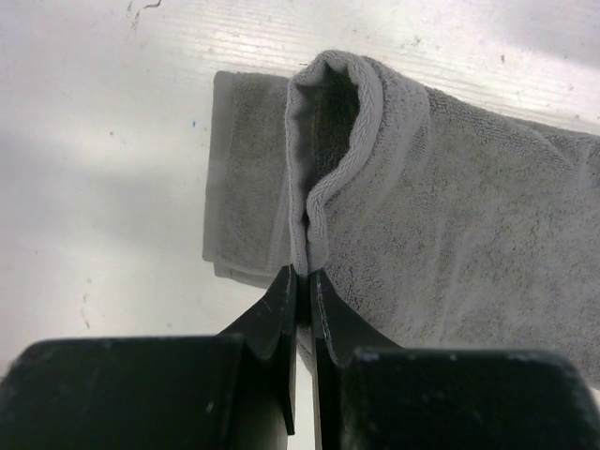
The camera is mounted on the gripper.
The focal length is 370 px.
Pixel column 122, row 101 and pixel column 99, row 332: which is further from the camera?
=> Pixel column 99, row 332.
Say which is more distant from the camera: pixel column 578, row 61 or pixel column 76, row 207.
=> Pixel column 76, row 207.
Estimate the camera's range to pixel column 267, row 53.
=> 273 millimetres.
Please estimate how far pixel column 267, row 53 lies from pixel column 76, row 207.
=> 230 millimetres.
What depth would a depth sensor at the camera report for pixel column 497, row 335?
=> 271 millimetres.
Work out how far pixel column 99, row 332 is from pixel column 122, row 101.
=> 243 millimetres.
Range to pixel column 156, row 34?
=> 282 millimetres.
